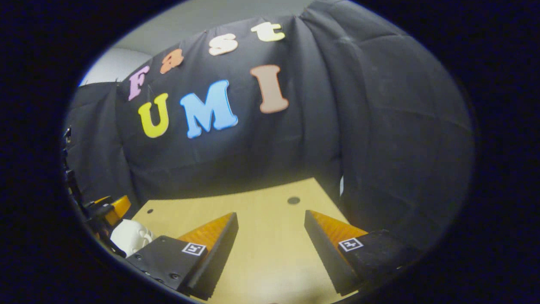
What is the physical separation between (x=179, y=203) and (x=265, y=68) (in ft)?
3.315

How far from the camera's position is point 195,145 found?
2.476ft

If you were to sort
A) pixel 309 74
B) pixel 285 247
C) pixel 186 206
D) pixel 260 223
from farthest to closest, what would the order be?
pixel 309 74 → pixel 186 206 → pixel 260 223 → pixel 285 247

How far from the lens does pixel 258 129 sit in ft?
2.469

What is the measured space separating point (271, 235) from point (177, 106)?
0.949 meters

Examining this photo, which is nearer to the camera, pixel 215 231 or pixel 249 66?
pixel 215 231

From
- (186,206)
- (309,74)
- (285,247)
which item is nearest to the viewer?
(285,247)

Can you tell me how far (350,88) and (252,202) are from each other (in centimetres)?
75.2

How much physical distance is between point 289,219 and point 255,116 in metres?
0.592

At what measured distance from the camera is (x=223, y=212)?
50.5 cm

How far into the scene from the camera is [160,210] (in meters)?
0.551

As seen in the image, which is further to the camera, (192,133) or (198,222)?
(192,133)

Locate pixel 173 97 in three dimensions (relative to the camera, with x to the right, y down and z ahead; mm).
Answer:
(-644, -422, 696)

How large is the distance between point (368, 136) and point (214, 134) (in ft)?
2.601

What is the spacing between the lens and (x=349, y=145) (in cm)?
63.4

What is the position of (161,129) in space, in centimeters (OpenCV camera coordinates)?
(-74.7, -18.4, 73.0)

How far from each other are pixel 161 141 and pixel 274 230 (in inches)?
36.61

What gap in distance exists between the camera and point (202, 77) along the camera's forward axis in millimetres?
679

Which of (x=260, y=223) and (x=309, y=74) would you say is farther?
(x=309, y=74)

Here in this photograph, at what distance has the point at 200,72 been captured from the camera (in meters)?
0.672

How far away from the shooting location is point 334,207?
0.414 m

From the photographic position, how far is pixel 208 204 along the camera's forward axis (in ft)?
1.911

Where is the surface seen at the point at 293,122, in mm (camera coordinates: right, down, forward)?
(130, -186, 746)
